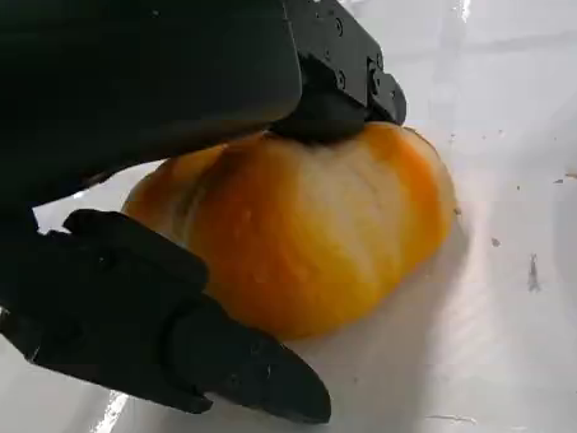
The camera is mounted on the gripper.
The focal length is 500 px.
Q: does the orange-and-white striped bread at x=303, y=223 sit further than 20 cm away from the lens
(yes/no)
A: No
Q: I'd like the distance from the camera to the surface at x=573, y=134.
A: Around 17.9 cm
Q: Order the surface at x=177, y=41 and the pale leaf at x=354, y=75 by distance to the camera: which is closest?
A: No pale leaf in view
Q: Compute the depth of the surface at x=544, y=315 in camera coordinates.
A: Around 13.1 cm
